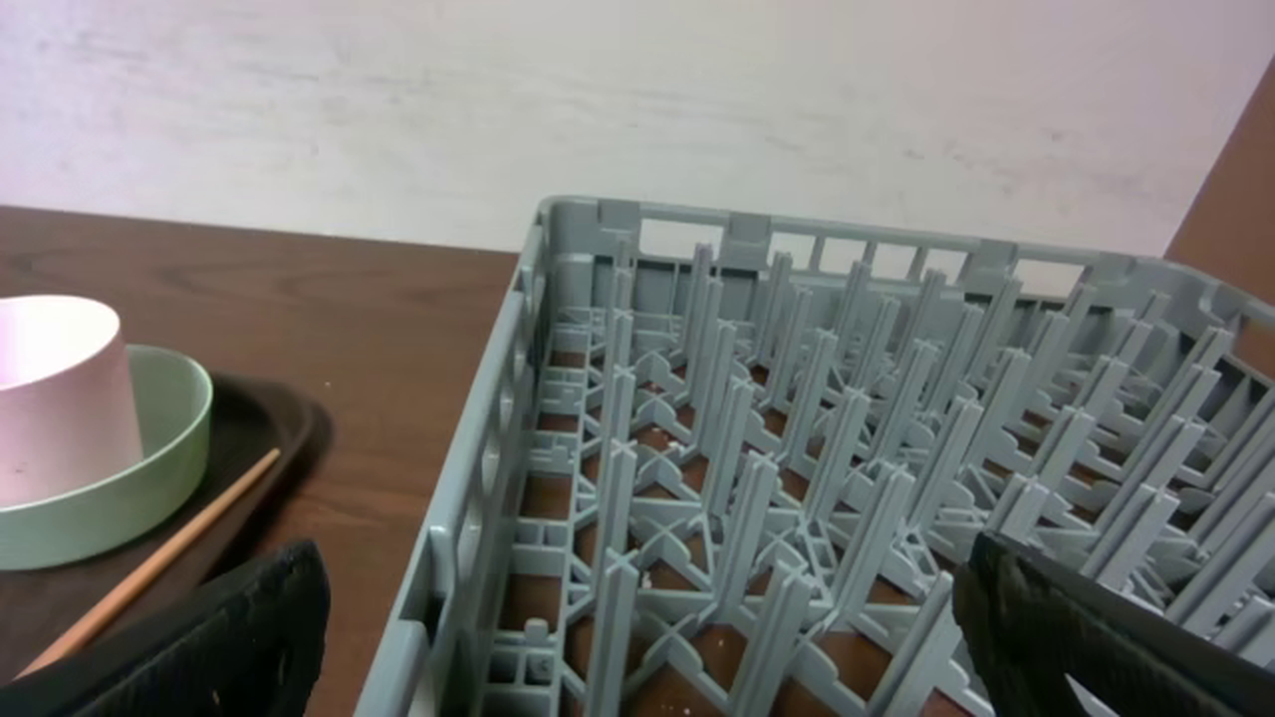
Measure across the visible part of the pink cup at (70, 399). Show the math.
True span ≈ 8.4 cm
Edge pixels: (70, 297), (70, 490)
Span in the image = 490 − 297 = 193 px
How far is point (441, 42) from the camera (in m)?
0.521
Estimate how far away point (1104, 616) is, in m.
0.068
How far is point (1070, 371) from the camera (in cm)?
47.3
